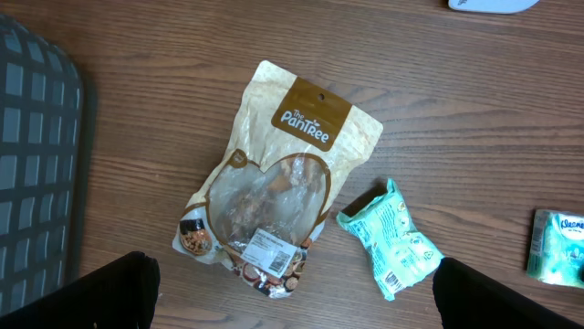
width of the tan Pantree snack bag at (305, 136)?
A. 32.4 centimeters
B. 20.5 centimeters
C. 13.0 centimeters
C
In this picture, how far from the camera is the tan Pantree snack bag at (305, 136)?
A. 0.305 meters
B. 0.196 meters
A
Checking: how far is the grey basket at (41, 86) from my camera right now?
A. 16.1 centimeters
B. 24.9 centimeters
B
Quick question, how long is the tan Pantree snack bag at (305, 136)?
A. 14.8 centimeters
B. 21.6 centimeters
B
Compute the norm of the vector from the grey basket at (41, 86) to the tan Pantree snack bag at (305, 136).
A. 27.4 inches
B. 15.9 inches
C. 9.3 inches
C
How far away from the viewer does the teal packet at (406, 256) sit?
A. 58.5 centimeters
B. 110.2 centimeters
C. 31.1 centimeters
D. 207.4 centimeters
C
